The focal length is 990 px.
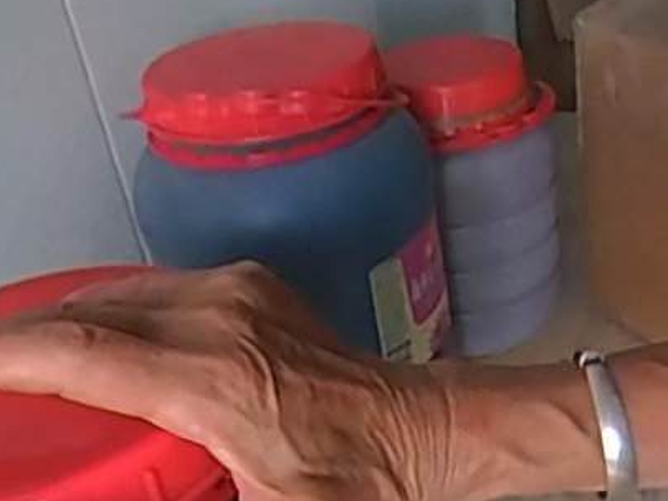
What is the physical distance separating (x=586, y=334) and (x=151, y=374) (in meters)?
0.569

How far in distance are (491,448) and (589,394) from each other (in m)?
0.038

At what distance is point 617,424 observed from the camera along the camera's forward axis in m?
0.302

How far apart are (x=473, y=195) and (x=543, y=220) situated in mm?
61

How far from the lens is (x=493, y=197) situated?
0.669 meters

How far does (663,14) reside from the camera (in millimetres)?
648

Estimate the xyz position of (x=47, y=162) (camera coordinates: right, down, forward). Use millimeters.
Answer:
(-158, -48, 587)

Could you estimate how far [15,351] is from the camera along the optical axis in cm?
25.3

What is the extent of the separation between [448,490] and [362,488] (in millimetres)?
35

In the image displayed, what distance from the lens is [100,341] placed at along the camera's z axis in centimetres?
25.7

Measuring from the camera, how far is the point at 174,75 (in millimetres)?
561

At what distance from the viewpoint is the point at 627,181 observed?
0.666 meters

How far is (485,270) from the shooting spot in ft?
2.283

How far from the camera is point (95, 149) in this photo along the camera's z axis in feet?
2.029

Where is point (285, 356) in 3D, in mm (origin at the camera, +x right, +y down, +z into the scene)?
(-13, 30, 285)

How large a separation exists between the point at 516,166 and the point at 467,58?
0.082 meters

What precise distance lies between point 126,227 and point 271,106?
0.152 metres

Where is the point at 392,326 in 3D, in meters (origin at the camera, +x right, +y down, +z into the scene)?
(0.036, 0.045, 0.578)
